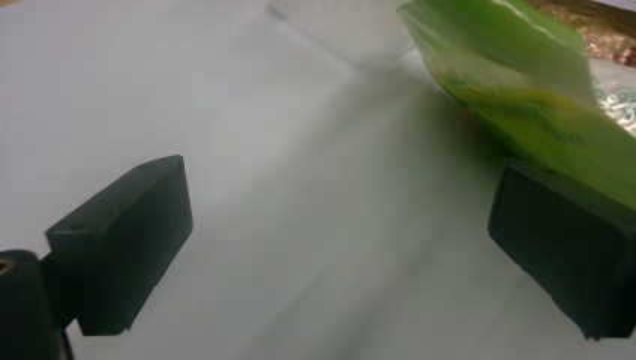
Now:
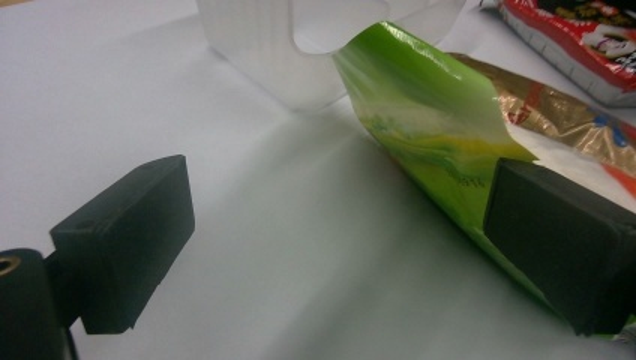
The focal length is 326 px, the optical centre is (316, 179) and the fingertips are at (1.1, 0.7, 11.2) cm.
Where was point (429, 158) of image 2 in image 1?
[519, 110]
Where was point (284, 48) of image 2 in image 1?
[350, 1]
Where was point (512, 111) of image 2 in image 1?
[618, 53]
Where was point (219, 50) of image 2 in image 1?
[278, 9]
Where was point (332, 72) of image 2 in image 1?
[399, 25]
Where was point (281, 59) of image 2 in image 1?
[346, 13]
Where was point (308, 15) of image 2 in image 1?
out of view
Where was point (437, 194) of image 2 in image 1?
[529, 149]
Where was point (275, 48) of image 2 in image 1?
[340, 2]
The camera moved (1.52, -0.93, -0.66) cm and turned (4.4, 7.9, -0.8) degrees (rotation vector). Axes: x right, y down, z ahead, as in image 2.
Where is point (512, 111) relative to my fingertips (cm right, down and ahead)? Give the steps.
In image 1: (618, 53)
Lens distortion: small
With the camera's turn undone = (618, 53) rotated by (-4.4, -7.9, 0.8) degrees = (539, 96)
Parallax in x = 539 - 512 = 27 px
Pixels from centre = 539 - 316 = 223 px
Depth = (focal length * move right - pixels from centre * move ahead) / parallax = (326 * 1.52 - 223 * (-0.66)) / 27 = (495.52 - (-147.18)) / 27 = 642.7 / 27 = 23.8 cm
Right of the camera = (x - centre x) * depth / focal length = (512 - 316) * 23.8 / 326 = 14.3 cm
Down from the camera = (y - centre y) * depth / focal length = (111 - 179) * 23.8 / 326 = -5.0 cm
From the fingertips = (right, down, depth) - fingertips = (14.3, -5.0, 23.8) - (1.1, 0.7, 11.2) = (13.2, -5.7, 12.6) cm
Would closing now pinch that exact spot? no
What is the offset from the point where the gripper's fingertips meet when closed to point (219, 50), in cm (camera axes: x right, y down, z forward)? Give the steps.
In image 1: (278, 9)
Lens distortion: small
With the camera's turn undone = (278, 9) rotated by (-4.4, -7.9, 0.8) degrees = (236, 35)
Parallax in x = 236 - 219 = 17 px
Pixels from centre = 236 - 316 = -80 px
Depth = (focal length * move right - pixels from centre * move ahead) / parallax = (326 * 1.52 - (-80) * (-0.66)) / 17 = (495.52 - 52.8) / 17 = 442.72 / 17 = 26.0 cm
Right of the camera = (x - centre x) * depth / focal length = (219 - 316) * 26.0 / 326 = -7.7 cm
Down from the camera = (y - centre y) * depth / focal length = (50 - 179) * 26.0 / 326 = -10.3 cm
From the fingertips = (right, down, depth) - fingertips = (-7.7, -10.3, 26.0) - (1.1, 0.7, 11.2) = (-8.8, -11.0, 14.8) cm
Would closing now pinch that exact spot? no
